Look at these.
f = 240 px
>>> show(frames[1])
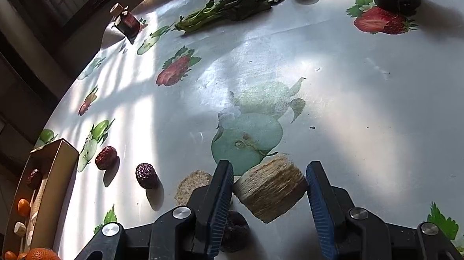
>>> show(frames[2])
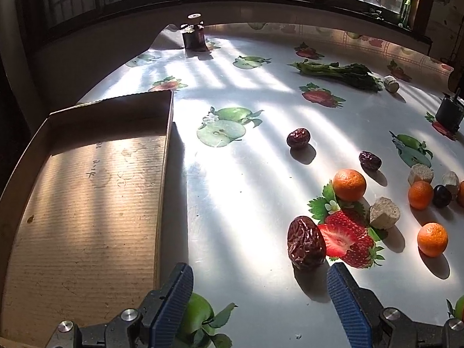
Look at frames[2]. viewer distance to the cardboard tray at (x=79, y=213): 18.8 centimeters.
